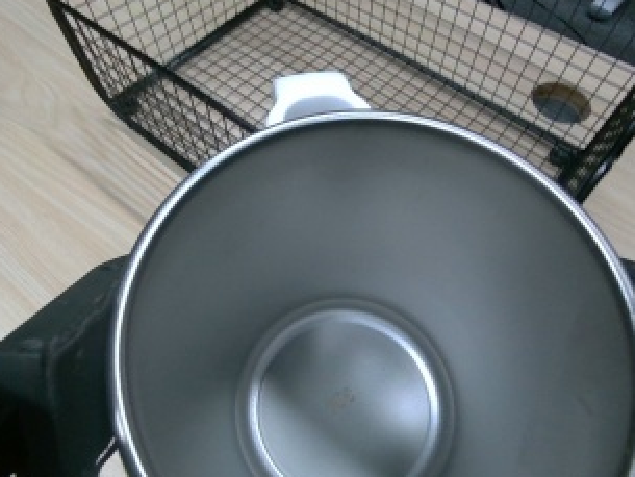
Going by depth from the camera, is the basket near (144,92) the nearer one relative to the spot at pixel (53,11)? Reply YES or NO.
NO
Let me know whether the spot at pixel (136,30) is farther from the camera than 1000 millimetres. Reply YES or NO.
NO
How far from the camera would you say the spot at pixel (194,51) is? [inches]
15.9
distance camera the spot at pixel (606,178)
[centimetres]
33.7
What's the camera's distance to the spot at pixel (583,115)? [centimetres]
36.9
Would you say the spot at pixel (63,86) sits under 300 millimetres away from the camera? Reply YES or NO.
NO
